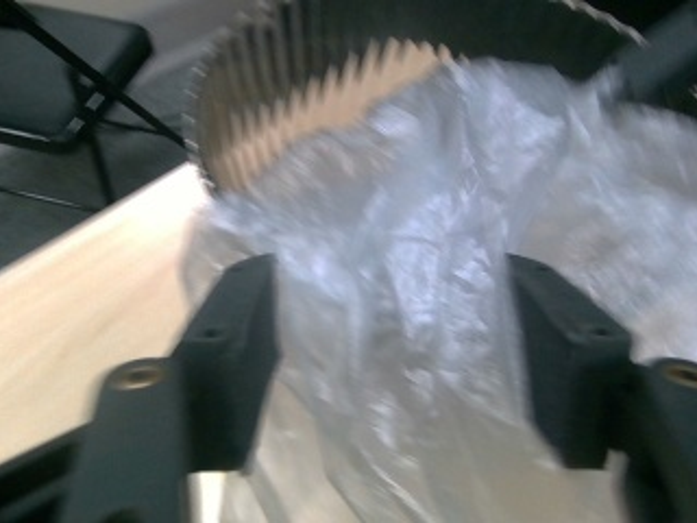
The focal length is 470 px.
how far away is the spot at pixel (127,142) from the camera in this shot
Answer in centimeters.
Maybe 142.3 cm.
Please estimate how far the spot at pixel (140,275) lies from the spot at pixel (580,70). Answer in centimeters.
Estimated: 37.3 cm.
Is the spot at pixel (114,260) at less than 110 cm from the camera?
Yep
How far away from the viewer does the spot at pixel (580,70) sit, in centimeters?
It's about 24.3 cm away.
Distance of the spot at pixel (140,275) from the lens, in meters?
It's roughly 0.424 m from the lens.
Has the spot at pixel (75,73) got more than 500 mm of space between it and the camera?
Yep
